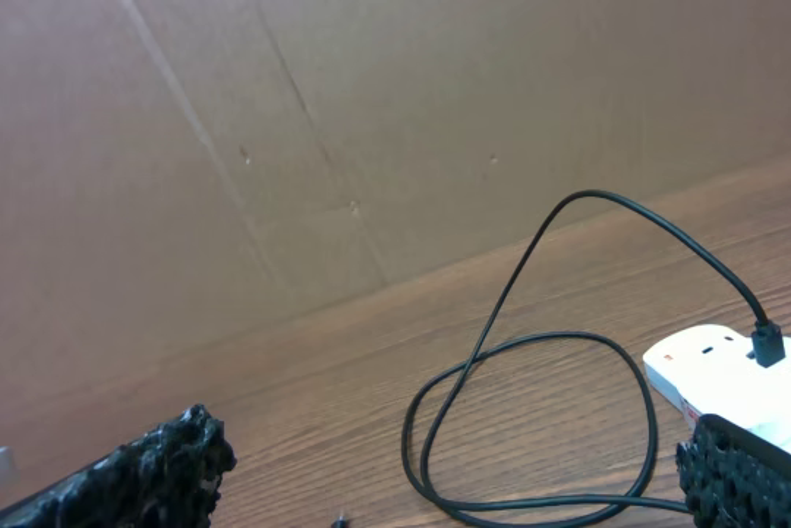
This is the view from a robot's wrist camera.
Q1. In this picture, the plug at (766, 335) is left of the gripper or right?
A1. right

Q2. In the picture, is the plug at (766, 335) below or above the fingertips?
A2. above

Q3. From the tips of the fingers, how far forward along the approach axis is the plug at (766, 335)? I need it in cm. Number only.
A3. 13.2

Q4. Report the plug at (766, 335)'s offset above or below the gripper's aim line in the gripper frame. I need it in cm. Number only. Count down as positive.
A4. 6.2

